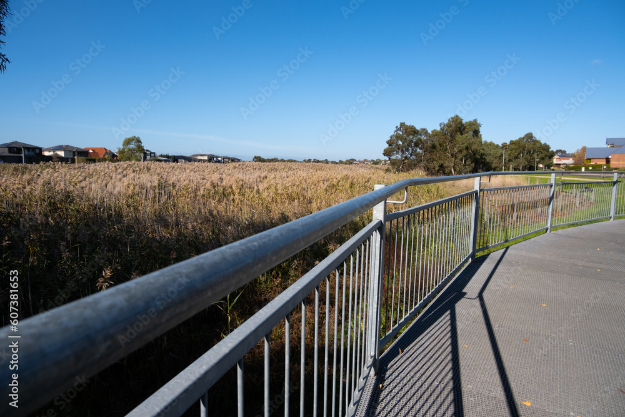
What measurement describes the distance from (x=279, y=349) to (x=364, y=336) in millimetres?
1298

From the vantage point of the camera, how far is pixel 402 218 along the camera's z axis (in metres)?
3.42

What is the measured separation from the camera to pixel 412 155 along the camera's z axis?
42.6 m

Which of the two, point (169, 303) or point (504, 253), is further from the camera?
point (504, 253)

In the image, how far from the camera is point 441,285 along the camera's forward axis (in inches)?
181

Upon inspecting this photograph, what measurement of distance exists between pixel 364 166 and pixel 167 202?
18933 millimetres

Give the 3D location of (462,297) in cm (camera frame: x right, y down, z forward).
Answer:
(177, 105, 443)

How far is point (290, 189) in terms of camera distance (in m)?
10.0

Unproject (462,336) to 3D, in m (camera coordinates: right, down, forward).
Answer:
(1.40, 1.19, 3.50)

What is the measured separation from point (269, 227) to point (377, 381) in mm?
3394

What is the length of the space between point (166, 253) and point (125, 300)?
453 cm

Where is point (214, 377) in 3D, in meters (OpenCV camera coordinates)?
(-0.23, 0.40, 0.89)

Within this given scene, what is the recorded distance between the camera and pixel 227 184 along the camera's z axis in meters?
10.1

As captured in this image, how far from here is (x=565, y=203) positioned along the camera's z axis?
328 inches

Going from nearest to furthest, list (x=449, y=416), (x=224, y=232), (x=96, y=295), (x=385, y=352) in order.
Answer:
(x=96, y=295) < (x=449, y=416) < (x=385, y=352) < (x=224, y=232)

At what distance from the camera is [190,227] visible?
5555 mm

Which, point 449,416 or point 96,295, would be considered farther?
point 449,416

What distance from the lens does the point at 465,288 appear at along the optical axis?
4746mm

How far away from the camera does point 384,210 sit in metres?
2.71

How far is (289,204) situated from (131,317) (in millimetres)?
7375

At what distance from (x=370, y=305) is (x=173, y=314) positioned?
2334 mm

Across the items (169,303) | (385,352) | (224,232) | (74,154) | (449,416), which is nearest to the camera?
(169,303)

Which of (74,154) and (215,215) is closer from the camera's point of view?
(215,215)
